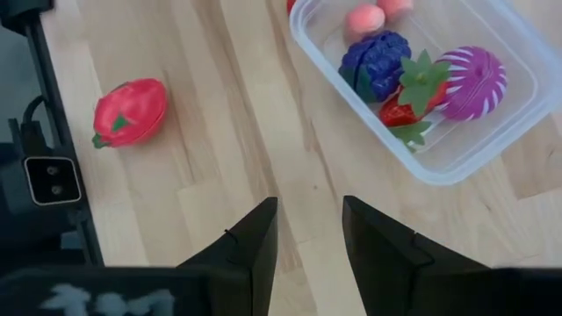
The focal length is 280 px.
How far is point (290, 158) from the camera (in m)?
0.255
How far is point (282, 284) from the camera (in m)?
0.251
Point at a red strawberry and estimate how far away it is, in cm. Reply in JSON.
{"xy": [397, 115], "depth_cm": 21.5}
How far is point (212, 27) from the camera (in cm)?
26.8
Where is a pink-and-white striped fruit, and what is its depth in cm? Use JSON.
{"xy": [479, 77], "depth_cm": 19.5}
